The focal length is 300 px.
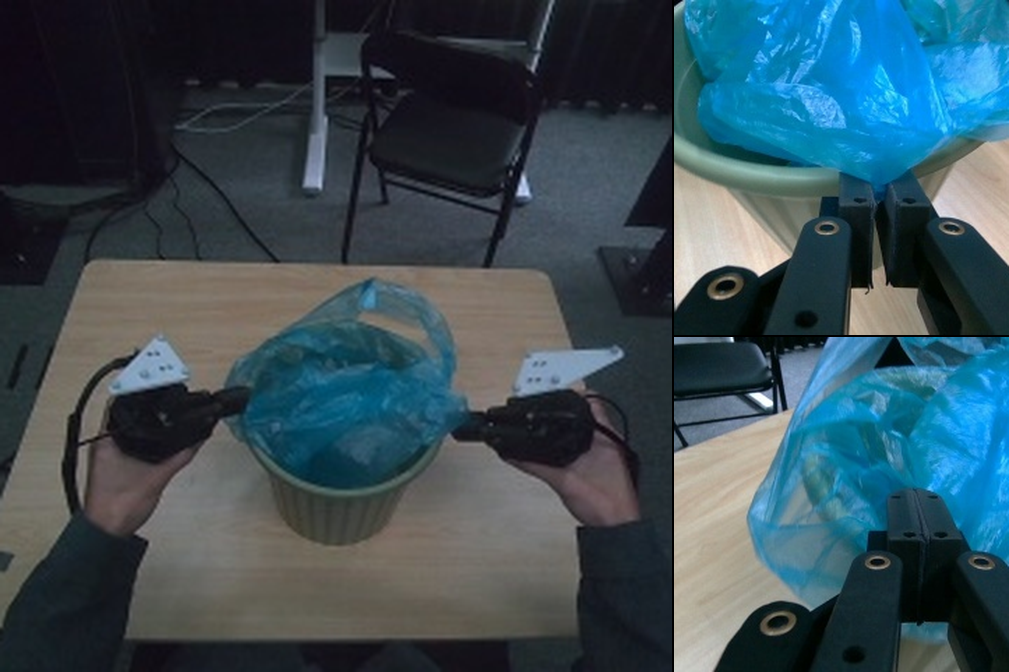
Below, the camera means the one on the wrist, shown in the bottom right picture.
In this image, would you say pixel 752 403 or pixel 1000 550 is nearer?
pixel 1000 550

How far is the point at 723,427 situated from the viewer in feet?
5.37

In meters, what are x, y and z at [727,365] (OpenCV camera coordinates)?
(-0.397, -0.492, 1.132)

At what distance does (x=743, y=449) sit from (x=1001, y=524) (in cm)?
44.2

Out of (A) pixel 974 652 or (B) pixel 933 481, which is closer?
(A) pixel 974 652

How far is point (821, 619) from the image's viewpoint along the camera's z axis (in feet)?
0.21

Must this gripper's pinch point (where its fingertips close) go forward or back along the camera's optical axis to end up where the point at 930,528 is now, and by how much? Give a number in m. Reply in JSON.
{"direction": "back", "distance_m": 0.029}

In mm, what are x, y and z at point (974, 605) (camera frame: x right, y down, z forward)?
(28, 21, 60)

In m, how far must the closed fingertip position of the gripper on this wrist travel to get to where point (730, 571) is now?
0.28

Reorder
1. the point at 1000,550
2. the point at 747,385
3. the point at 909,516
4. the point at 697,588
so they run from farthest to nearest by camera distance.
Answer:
the point at 747,385 > the point at 697,588 > the point at 1000,550 > the point at 909,516

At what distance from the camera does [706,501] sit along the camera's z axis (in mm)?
415

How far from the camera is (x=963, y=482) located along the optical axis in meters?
0.14

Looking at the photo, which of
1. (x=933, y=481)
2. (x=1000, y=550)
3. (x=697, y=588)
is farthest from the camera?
(x=697, y=588)

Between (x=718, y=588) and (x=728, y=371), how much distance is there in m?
0.98

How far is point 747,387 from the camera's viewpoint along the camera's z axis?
3.522 feet

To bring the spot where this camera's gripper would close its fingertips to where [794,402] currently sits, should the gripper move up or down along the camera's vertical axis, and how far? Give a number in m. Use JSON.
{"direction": "up", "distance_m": 0.618}

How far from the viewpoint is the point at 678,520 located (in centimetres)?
39.2

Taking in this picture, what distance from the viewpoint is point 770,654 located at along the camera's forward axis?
5.3cm

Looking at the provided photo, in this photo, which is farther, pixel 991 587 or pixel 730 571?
pixel 730 571

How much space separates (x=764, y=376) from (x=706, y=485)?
790mm

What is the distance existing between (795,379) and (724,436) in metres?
1.71

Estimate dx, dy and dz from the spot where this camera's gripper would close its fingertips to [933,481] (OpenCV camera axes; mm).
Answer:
(19, -19, 32)

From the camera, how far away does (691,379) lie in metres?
1.04

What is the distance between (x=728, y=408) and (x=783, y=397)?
2.369 feet

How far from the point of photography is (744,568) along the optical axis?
344 millimetres

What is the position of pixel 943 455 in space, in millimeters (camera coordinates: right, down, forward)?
(53, -26, 152)

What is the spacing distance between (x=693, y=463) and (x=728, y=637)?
27.8 centimetres
